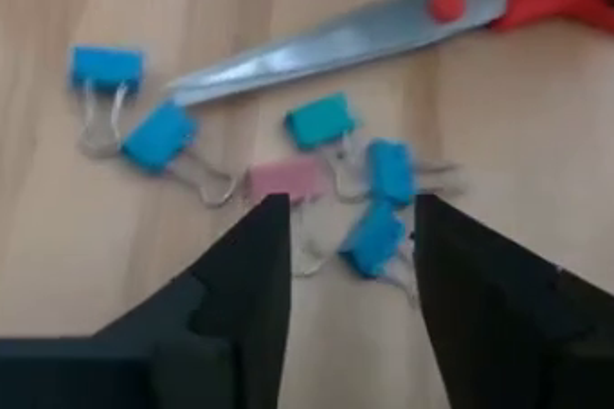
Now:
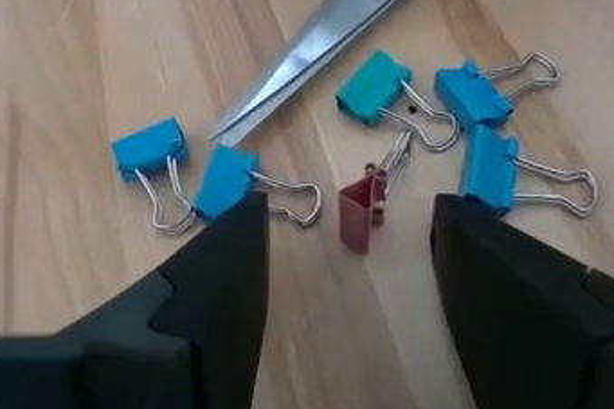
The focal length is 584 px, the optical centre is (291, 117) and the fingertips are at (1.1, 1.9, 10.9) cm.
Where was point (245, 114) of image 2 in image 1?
[205, 85]
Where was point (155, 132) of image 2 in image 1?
[121, 59]
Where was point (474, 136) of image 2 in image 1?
[377, 207]
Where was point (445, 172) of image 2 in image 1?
[339, 219]
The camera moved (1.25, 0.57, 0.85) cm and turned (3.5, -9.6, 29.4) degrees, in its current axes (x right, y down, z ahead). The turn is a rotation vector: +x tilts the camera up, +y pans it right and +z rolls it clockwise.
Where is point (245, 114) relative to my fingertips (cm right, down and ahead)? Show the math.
Same point in image 1: (205, 85)
Lens distortion: small
Without the rotation = (205, 85) rotated by (-3.5, 9.6, -29.4) degrees = (304, 141)
Parallax in x = 304 − 245 = 59 px
Pixels from centre = 304 − 291 = 13 px
Depth = (focal length × move right − pixels from centre × move ahead) ÷ parallax = (584 × 1.25 − 13 × 0.85) ÷ 59 = (730 − 11.05) ÷ 59 = 718.95 ÷ 59 = 12.2 cm
Right of the camera = (x − centre x) × depth ÷ focal length = (245 − 291) × 12.2 ÷ 584 = -1.0 cm
Down from the camera = (y − centre y) × depth ÷ focal length = (114 − 117) × 12.2 ÷ 584 = -0.1 cm
Offset = (right, down, depth) − fingertips = (-1.0, -0.1, 12.2) − (1.1, 1.9, 10.9) = (-2.1, -2.0, 1.3) cm
If I closed now, would that point be between the fingertips? no
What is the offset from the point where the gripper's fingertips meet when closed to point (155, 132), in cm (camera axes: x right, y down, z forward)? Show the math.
Same point in image 1: (121, 59)
Lens distortion: small
Without the rotation = (121, 59) rotated by (-3.5, 9.6, -29.4) degrees = (222, 158)
Parallax in x = 222 − 155 = 67 px
Pixels from centre = 222 − 291 = -69 px
Depth = (focal length × move right − pixels from centre × move ahead) ÷ parallax = (584 × 1.25 − (-69) × 0.85) ÷ 67 = (730 − (-58.65)) ÷ 67 = 788.65 ÷ 67 = 11.8 cm
Right of the camera = (x − centre x) × depth ÷ focal length = (155 − 291) × 11.8 ÷ 584 = -2.7 cm
Down from the camera = (y − centre y) × depth ÷ focal length = (132 − 117) × 11.8 ÷ 584 = 0.3 cm
Offset = (right, down, depth) − fingertips = (-2.7, 0.3, 11.8) − (1.1, 1.9, 10.9) = (-3.8, -1.6, 0.9) cm
If I closed now, would that point be between the fingertips? maybe
